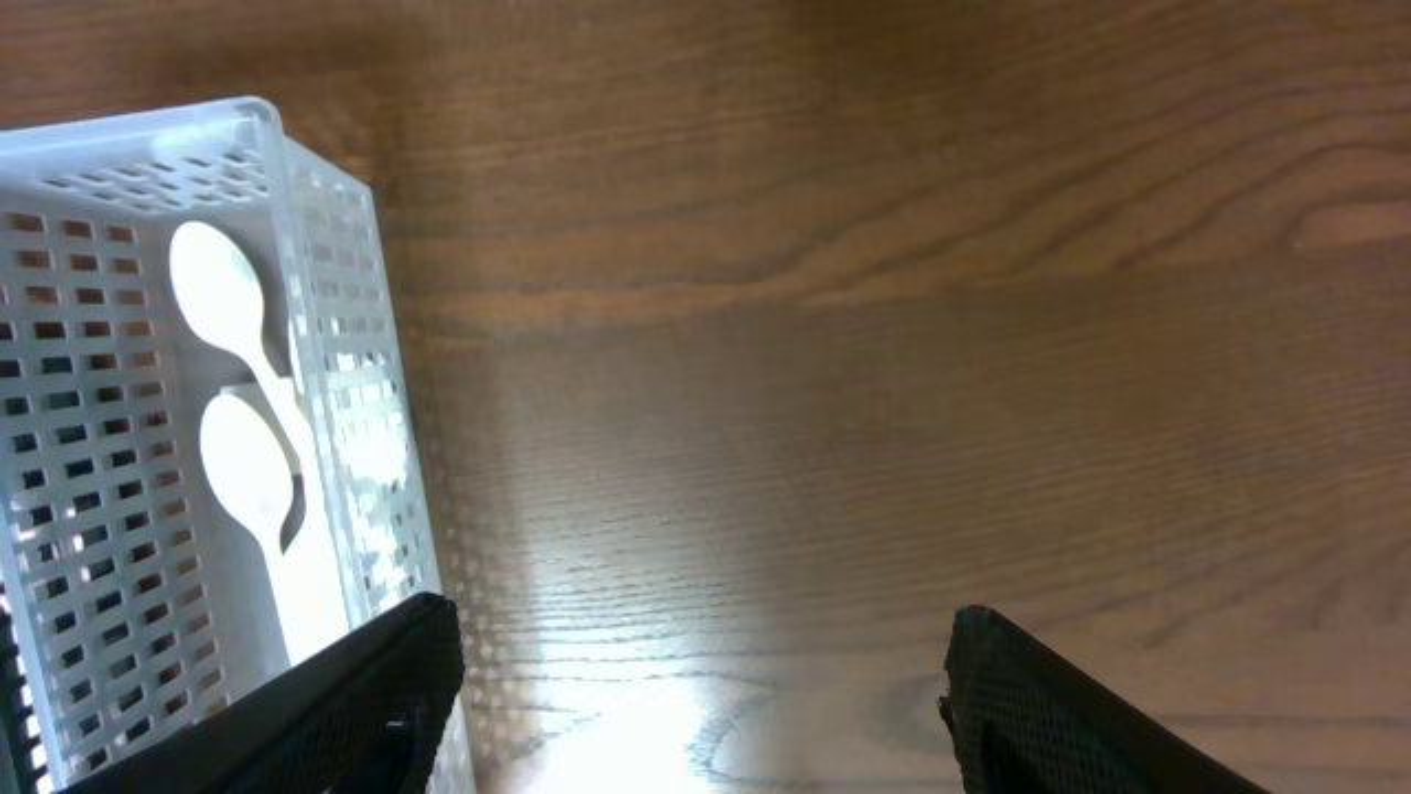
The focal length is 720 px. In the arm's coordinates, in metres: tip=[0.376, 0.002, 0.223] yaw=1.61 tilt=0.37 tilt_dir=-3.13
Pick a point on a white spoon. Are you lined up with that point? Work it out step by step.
White spoon: pixel (217, 290)
Going straight down, the gripper lands at: (696, 439)
Offset right in the image ≈ -0.213 m
Offset up in the image ≈ 0.066 m
Image right, in the arm's axes = (cos(yaw), sin(yaw)) = (cos(1.61), sin(1.61)) = (-0.039, 0.999)
Image up, in the arm's axes = (-sin(yaw), cos(yaw)) = (-0.999, -0.039)
Move = offset right × image right + offset up × image up = -0.213 × (-0.039, 0.999) + 0.066 × (-0.999, -0.039) = (-0.058, -0.215) m
New position = tip + move = (0.376, 0.002) + (-0.058, -0.215) = (0.318, -0.213) m
Distance to move = √((-0.058)² + (-0.215)²) = 0.223 m
Lined up (within 0.02 m)? 0.223 ≥ 0.02, so no
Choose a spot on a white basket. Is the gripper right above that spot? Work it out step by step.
White basket: pixel (139, 605)
Going straight down, the gripper lands at: (696, 439)
Offset right in the image ≈ -0.231 m
Offset up in the image ≈ -0.065 m
Image right, in the arm's axes = (cos(yaw), sin(yaw)) = (cos(1.61), sin(1.61)) = (-0.039, 0.999)
Image up, in the arm's axes = (-sin(yaw), cos(yaw)) = (-0.999, -0.039)
Move = offset right × image right + offset up × image up = -0.231 × (-0.039, 0.999) + (-0.065) × (-0.999, -0.039) = (0.074, -0.228) m
New position = tip + move = (0.376, 0.002) + (0.074, -0.228) = (0.450, -0.226) m
Distance to move = √(0.074² + (-0.228)²) = 0.240 m
Lined up (within 0.02 m)? 0.240 ≥ 0.02, so no
